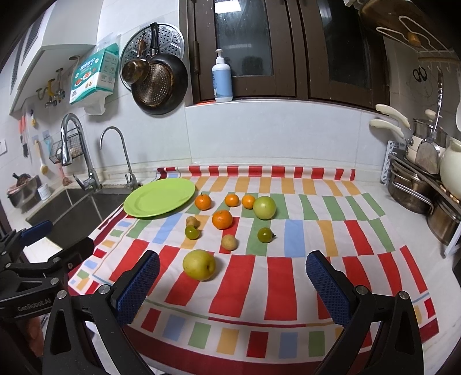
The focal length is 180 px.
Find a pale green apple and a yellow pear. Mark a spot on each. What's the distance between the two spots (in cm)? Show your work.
Pale green apple: at (264, 207), depth: about 36.4 cm
Yellow pear: at (199, 264), depth: about 24.2 cm
Offset in the image plane: about 13.6 cm
Depth offset = 36.4 - 24.2 = 12.2 cm
Straight-line distance = sqrt(offset in the image plane^2 + depth offset^2) = sqrt(13.6^2 + 12.2^2) = 18.3 cm
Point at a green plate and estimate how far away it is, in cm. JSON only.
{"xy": [159, 196], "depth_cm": 50.3}
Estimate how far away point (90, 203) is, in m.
0.559
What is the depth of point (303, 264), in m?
0.266
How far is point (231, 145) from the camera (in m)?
0.570
